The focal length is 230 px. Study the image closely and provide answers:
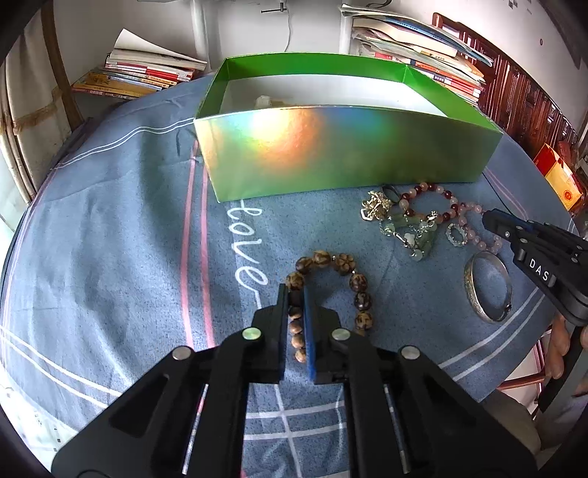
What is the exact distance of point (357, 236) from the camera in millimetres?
155

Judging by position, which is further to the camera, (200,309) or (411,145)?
(411,145)

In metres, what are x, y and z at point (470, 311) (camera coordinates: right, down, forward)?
(0.127, 0.056, 0.118)

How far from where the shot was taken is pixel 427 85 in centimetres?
22.4

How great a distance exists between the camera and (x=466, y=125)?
0.129 metres

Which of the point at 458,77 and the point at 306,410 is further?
the point at 458,77

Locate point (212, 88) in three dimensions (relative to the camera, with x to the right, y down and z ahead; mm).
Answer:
(-67, -119, 149)

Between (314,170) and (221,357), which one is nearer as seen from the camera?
(221,357)

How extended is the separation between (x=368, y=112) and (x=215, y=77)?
0.140 metres

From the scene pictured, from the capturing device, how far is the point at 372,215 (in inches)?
6.33

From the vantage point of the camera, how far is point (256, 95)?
0.891ft

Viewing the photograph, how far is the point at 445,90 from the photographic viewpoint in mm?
195

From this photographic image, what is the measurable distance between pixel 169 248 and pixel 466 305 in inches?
8.60

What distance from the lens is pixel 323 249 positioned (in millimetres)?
149

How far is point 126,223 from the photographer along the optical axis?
0.159 meters

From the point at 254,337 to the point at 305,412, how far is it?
63mm

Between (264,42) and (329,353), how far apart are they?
650 millimetres

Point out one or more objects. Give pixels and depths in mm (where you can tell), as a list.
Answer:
- green box [330,155]: 147 mm
- wooden bead bracelet [353,283]
